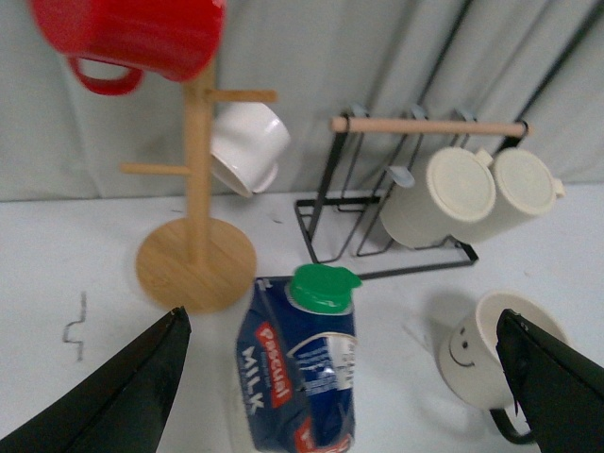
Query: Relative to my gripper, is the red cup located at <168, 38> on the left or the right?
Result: Left.
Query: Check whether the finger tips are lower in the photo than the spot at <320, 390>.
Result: No.
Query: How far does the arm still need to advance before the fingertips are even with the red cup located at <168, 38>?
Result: 13.4 cm.
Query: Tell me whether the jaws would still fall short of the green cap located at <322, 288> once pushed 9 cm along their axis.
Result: No.
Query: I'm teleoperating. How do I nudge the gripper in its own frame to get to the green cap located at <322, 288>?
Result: 0.1 cm right; 4.2 cm down; 6.4 cm forward.
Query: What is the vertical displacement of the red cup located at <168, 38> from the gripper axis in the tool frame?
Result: 6.0 cm up.
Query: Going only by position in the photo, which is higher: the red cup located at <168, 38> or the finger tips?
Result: The red cup located at <168, 38>.
